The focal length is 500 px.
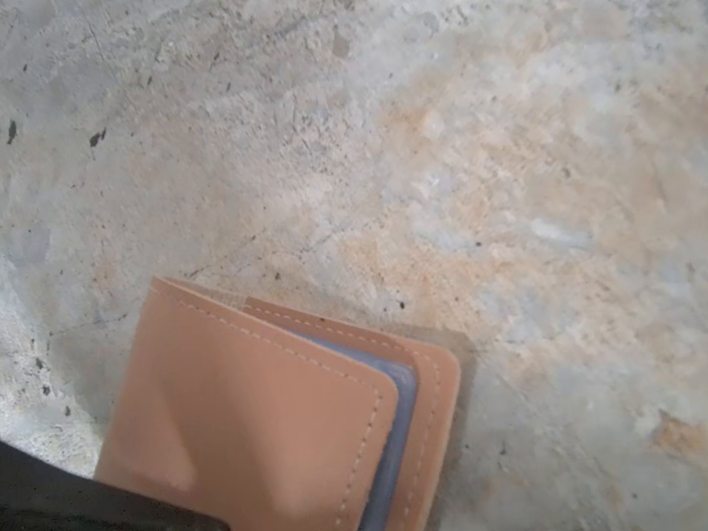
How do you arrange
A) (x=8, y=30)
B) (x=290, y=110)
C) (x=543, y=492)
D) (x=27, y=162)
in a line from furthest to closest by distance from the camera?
(x=8, y=30)
(x=27, y=162)
(x=290, y=110)
(x=543, y=492)

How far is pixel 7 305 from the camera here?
17.4 centimetres

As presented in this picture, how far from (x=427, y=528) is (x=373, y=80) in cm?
9.8

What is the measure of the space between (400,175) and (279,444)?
0.206 feet

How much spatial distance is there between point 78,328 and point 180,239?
45 millimetres

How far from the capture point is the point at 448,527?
3.87 inches

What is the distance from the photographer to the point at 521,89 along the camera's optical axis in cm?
11.1

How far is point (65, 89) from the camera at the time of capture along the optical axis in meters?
0.182

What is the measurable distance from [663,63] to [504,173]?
3.5 centimetres

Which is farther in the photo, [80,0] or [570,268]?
[80,0]

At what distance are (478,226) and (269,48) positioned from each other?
79mm

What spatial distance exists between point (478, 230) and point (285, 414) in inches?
2.17

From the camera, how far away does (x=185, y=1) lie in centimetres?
16.4

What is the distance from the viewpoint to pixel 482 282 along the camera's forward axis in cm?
10.6

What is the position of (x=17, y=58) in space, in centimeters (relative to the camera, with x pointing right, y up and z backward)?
(-12.6, 7.2, -19.9)

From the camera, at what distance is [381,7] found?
0.429ft

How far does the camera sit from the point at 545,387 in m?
0.096

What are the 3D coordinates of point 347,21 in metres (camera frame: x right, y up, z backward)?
(-0.002, 0.059, -0.135)

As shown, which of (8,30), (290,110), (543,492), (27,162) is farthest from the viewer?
(8,30)

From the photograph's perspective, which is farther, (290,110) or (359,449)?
(290,110)

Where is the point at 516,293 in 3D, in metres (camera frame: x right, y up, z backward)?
(0.034, -0.006, -0.102)

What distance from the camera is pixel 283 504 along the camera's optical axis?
0.319 feet

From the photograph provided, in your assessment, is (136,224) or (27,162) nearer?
(136,224)
